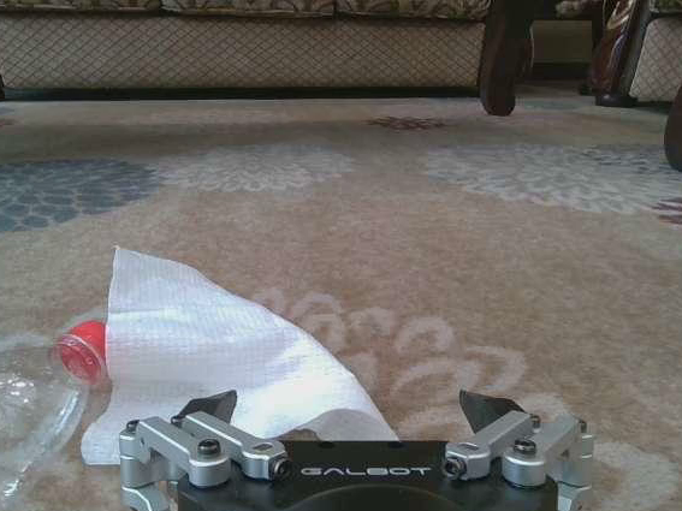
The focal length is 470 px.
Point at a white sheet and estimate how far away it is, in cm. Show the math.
Position in the image: (213, 354)
Edges: (107, 356), (373, 402)
Size in pixels = sqrt((373 - 107)**2 + (402 - 356)**2) = 270 px
Physical size ~ 14.8 cm
Depth = focal length * physical size / size in pixels = 470 * 14.8 / 270 = 25.8 cm
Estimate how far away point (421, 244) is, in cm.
47.8
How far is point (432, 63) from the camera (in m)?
1.689
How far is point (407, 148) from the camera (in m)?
0.911
